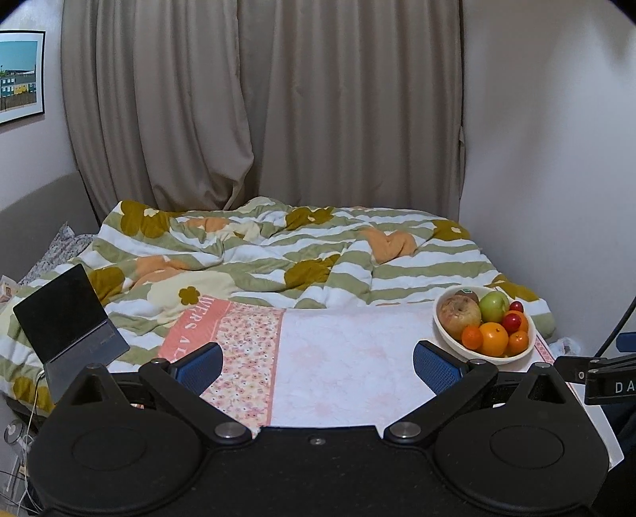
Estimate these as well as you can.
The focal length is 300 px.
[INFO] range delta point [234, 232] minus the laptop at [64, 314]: 52 centimetres.
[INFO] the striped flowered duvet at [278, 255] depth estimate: 104 centimetres.
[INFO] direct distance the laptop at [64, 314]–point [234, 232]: 74 centimetres.
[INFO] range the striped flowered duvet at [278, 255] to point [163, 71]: 109 centimetres.
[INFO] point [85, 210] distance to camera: 126 centimetres.
